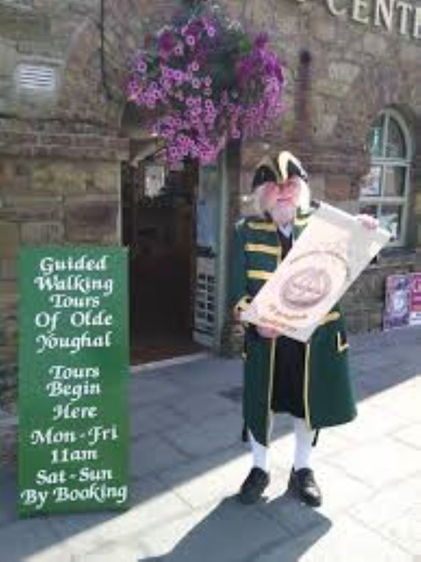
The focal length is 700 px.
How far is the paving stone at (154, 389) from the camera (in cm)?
521.1
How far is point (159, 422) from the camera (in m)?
4.656
